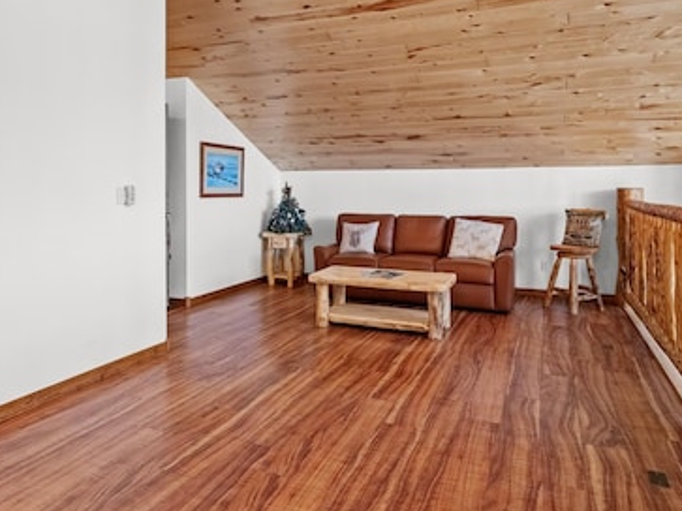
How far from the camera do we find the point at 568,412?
2.59m

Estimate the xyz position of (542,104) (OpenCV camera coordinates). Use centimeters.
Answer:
(167, -127, 399)

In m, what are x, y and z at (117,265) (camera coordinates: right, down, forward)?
(-1.40, 0.05, 3.17)

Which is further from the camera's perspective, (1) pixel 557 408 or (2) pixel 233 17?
(2) pixel 233 17

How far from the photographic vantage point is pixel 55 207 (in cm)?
275

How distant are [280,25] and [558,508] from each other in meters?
3.38

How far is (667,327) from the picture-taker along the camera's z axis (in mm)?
3183

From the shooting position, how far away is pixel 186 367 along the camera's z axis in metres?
3.28

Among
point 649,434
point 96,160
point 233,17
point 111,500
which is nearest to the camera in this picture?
point 111,500

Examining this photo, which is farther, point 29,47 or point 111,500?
point 29,47

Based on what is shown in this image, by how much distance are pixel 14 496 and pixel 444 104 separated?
380 cm

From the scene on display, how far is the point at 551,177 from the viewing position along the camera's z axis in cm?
506

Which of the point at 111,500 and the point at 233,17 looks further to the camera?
the point at 233,17

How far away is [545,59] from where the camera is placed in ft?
11.4

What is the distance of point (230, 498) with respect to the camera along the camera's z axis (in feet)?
6.36

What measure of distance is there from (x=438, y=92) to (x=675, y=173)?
2502 millimetres

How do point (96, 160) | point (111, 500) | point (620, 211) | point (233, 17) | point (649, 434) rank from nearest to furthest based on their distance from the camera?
1. point (111, 500)
2. point (649, 434)
3. point (96, 160)
4. point (233, 17)
5. point (620, 211)

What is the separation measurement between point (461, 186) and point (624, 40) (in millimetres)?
2436

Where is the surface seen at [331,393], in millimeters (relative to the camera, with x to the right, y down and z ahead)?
(-47, 737, 2844)

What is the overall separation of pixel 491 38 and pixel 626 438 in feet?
8.49

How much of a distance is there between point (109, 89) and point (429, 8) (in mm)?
2135

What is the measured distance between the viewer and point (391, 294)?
4.95m

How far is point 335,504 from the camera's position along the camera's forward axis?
1.90 meters
